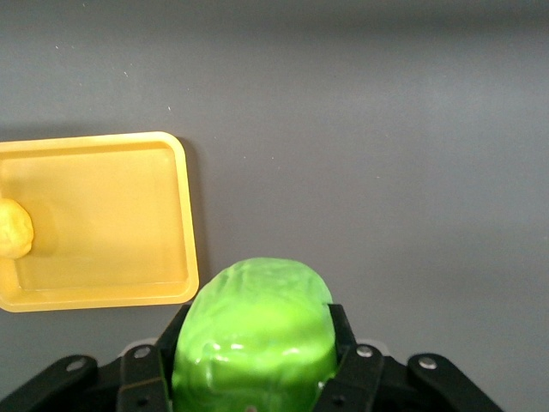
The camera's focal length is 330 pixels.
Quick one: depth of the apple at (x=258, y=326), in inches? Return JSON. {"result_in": 4.9}
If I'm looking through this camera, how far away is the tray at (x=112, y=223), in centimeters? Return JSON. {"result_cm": 53.0}
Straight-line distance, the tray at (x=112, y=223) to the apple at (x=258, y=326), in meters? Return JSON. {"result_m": 0.480}
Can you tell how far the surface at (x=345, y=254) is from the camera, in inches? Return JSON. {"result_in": 21.1}
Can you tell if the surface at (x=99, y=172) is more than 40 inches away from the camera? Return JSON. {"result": false}
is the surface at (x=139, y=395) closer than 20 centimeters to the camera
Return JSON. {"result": true}
